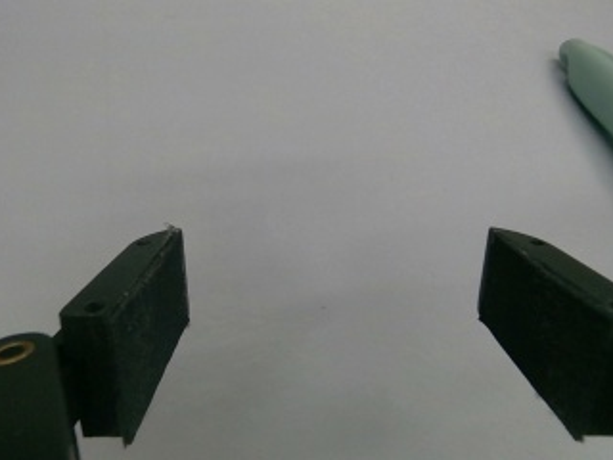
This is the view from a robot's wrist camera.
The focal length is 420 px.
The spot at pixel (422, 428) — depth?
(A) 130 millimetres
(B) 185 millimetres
(A)
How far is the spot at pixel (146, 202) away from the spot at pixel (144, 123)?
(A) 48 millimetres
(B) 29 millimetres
(A)
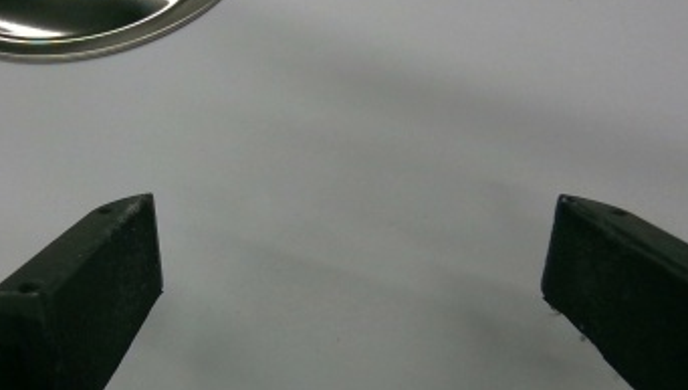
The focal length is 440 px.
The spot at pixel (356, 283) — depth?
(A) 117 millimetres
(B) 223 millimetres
(A)
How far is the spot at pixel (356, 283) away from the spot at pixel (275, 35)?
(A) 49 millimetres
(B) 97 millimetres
(B)
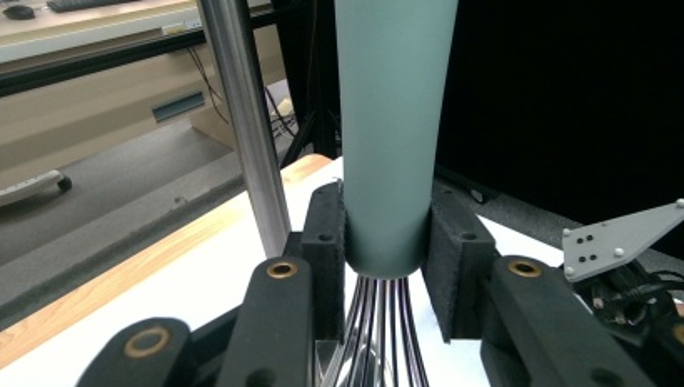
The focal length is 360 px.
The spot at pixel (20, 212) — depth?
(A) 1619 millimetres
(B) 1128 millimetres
(A)
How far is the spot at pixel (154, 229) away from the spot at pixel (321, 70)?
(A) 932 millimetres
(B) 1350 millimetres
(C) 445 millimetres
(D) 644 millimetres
(A)
